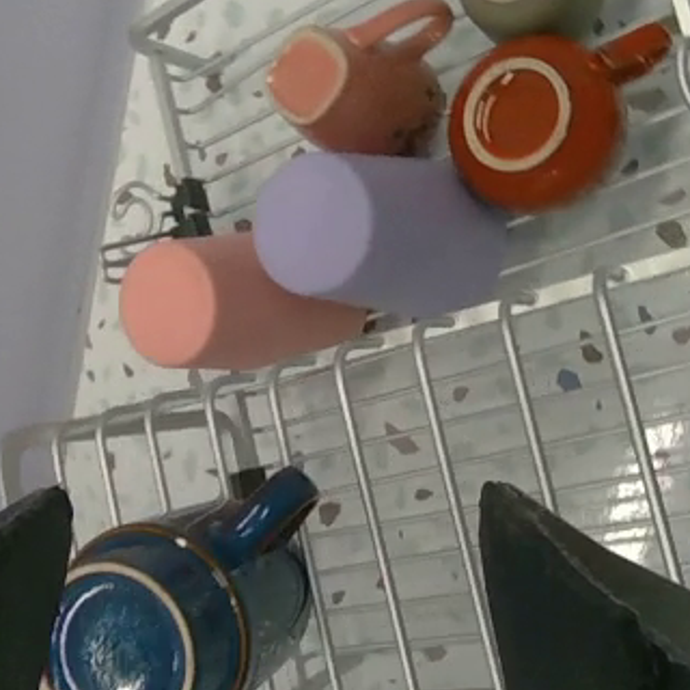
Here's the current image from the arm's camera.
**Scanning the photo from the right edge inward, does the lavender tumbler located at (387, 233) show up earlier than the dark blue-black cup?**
yes

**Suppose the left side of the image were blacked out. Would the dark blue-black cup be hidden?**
yes

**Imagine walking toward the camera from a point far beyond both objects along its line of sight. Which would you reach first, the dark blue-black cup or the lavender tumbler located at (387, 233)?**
the lavender tumbler

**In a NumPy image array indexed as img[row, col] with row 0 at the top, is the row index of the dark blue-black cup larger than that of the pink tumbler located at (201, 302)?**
yes

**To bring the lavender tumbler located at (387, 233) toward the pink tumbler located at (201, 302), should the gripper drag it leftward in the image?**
yes

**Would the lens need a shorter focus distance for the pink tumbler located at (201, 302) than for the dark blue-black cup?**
no

